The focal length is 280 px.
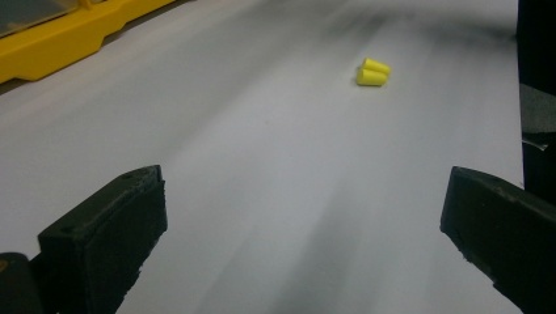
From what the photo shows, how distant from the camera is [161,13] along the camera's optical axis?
0.858ft

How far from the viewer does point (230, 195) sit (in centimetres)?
15.4

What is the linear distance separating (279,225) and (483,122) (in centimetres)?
19.2

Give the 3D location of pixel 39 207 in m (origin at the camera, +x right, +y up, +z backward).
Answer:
(-0.114, -0.025, -0.136)

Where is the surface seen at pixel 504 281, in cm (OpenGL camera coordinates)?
(5.4, -3.0, -6.6)

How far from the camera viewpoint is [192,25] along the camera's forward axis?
0.256 metres

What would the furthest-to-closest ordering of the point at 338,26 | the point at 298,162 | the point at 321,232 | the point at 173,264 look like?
the point at 338,26 > the point at 298,162 > the point at 321,232 > the point at 173,264

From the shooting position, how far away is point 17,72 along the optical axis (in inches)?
6.95

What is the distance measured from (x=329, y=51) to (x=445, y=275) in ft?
0.654

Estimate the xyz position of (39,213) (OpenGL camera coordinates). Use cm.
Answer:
(-11.3, -2.7, -13.4)

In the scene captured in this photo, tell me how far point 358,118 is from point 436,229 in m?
0.090

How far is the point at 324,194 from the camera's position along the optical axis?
16.3 centimetres

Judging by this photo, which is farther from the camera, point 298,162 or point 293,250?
point 298,162

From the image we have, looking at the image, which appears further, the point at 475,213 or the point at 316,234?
the point at 316,234

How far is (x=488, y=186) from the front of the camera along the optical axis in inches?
2.73

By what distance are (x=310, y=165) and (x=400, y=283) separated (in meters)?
0.078

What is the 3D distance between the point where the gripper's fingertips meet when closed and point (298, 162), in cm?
6.2

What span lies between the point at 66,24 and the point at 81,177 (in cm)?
11.8

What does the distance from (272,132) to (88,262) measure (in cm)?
14.0

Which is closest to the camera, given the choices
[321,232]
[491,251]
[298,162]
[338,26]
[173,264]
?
[491,251]

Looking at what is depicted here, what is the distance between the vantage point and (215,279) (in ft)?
0.415

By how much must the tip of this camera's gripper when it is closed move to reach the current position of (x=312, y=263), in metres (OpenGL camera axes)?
(0.007, -0.045, -0.024)

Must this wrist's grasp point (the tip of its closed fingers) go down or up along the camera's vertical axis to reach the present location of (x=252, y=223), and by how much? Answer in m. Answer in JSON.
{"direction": "down", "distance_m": 0.028}

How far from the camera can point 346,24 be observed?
299 mm

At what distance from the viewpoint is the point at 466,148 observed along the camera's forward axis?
204 mm

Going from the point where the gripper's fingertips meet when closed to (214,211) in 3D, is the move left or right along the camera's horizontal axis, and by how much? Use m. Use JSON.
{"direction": "left", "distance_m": 0.043}
